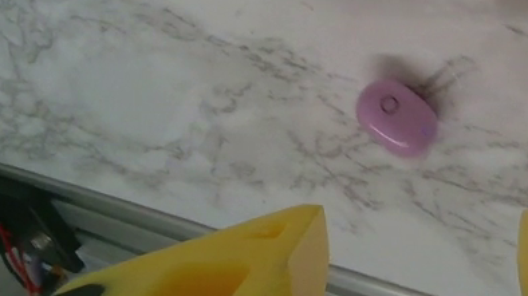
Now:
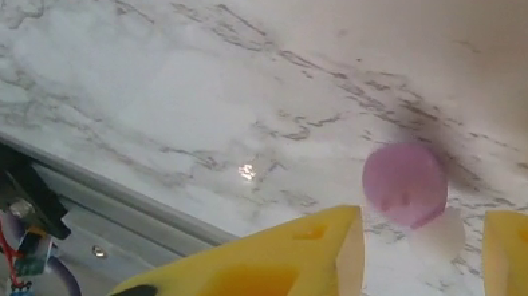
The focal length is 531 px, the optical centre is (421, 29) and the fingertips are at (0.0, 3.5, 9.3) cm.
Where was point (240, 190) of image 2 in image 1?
[203, 174]
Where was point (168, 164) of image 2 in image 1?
[150, 163]
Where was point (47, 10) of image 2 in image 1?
[54, 39]
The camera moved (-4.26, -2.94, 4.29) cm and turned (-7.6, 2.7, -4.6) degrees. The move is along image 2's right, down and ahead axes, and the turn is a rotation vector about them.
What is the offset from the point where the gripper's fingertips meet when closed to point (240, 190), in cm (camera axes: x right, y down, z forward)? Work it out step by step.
Same point in image 1: (203, 174)
Lens distortion: small
With the camera's turn undone = (203, 174) rotated by (7.6, -2.7, 4.6) degrees = (171, 84)
Shift in y = 84 - 190 = -106 px
Pixels from centre = 84 - 29 = 55 px
Depth = (focal length * move down - pixels from centre * move ahead) / shift = (531 * (-2.94) - 55 * 4.29) / (-106) = (-1561.14 - 235.95) / (-106) = -1797.09 / (-106) = 17.0 cm
Right of the camera = (x - centre x) * depth / focal length = (240 - 421) * 17.0 / 531 = -5.8 cm
Down from the camera = (y - centre y) * depth / focal length = (190 - 29) * 17.0 / 531 = 5.2 cm
Offset = (right, down, depth) - fingertips = (-5.8, 5.2, 17.0) - (0.0, 3.5, 9.3) = (-5.8, 1.7, 7.7) cm
If I closed now, would that point be between the fingertips? no
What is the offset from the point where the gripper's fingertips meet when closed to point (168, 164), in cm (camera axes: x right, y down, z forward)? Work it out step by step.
Same point in image 1: (150, 163)
Lens distortion: small
With the camera's turn undone = (150, 163) rotated by (7.6, -2.7, 4.6) degrees = (117, 70)
Shift in y = 70 - 164 = -94 px
Pixels from centre = 70 - 29 = 41 px
Depth = (focal length * move down - pixels from centre * move ahead) / shift = (531 * (-2.94) - 41 * 4.29) / (-94) = (-1561.14 - 175.89) / (-94) = -1737.03 / (-94) = 18.5 cm
Right of the camera = (x - centre x) * depth / focal length = (168 - 421) * 18.5 / 531 = -8.8 cm
Down from the camera = (y - centre y) * depth / focal length = (164 - 29) * 18.5 / 531 = 4.7 cm
Offset = (right, down, depth) - fingertips = (-8.8, 4.7, 18.5) - (0.0, 3.5, 9.3) = (-8.8, 1.2, 9.2) cm
If I closed now, would that point be between the fingertips? no
